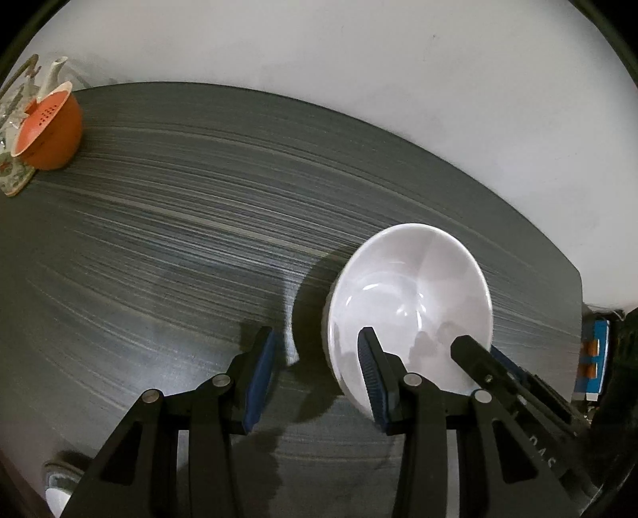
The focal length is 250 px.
Operator: How far is it from the dark grey table near [179, 239] over to the white bowl near [406, 287]?
Robot: 6.5in
Operator: What's the z-distance of the white bowl near [406, 287] from the camera?
Robot: 6.7in
Operator: Give the depth of the dark grey table near [179, 239] relative to the camera.
Robot: 6.0in
Operator: Estimate depth: the surface at [323, 104].
Robot: 8.0in
